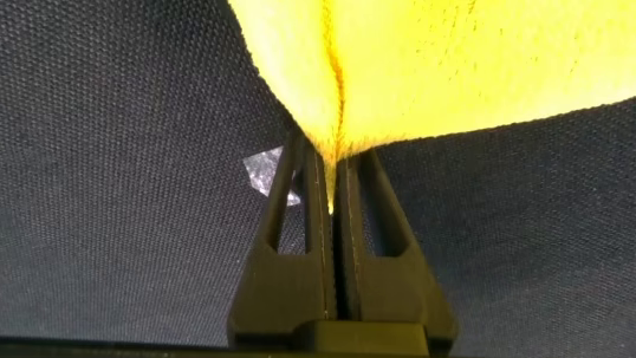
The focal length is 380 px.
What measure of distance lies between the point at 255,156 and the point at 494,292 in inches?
4.77

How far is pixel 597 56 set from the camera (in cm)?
10.8

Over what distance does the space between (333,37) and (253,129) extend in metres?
0.04

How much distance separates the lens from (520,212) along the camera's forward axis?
0.14m

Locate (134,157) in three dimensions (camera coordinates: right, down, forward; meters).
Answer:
(-0.065, -0.007, 0.129)

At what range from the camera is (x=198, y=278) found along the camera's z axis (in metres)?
0.17

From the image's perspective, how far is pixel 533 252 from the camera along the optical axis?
0.16 m

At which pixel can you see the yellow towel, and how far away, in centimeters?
(450, 33), 10.6 centimeters

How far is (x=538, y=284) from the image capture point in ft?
0.55

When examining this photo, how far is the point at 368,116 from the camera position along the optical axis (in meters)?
0.12

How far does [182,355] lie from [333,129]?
75 millimetres

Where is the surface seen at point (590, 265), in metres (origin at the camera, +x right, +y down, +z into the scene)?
(0.109, 0.035, 0.161)

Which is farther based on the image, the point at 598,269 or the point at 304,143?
the point at 598,269

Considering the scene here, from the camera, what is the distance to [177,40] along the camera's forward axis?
0.10m

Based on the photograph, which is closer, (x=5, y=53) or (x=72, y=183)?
(x=5, y=53)

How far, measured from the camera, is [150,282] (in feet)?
0.56

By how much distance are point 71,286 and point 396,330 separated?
0.17 metres
